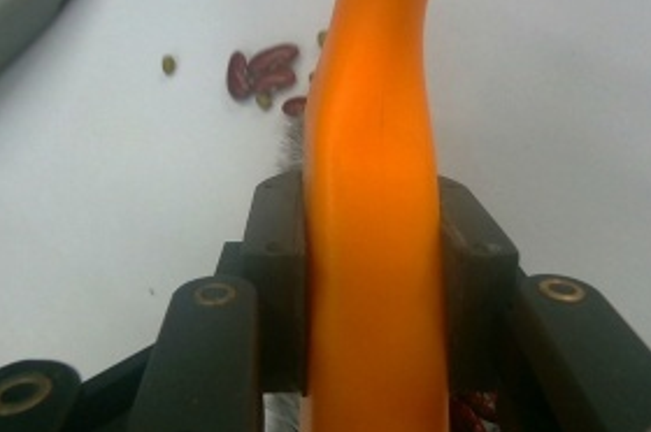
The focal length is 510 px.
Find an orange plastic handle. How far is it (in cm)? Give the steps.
Pixel: (373, 423)
Edges: (308, 220), (438, 220)
Span in pixels = 438 - 308 = 130 px
Physical span ~ 1.9 cm
Distance = focal length * physical span / span in pixels = 510 * 1.9 / 130 = 7.5 cm
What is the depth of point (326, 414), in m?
0.07
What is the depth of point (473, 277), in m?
0.07
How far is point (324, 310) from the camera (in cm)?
7.4
